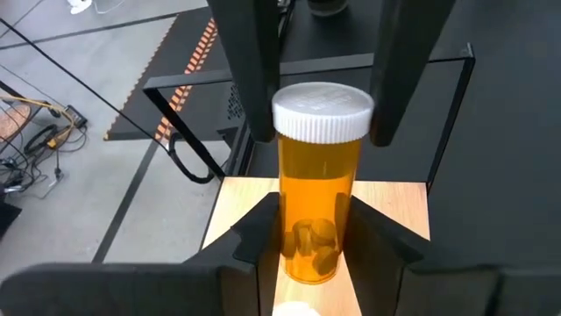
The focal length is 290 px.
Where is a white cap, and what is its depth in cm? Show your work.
Pixel: (322, 110)
Edge pixels: (273, 113), (372, 113)
Size in pixels = 372 - 273 = 99 px
Real size ≈ 2.3 cm
Depth = focal length * real size / size in pixels = 290 * 2.3 / 99 = 6.7 cm
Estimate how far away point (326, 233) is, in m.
0.085
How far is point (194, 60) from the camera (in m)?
2.163
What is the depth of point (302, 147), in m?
0.070
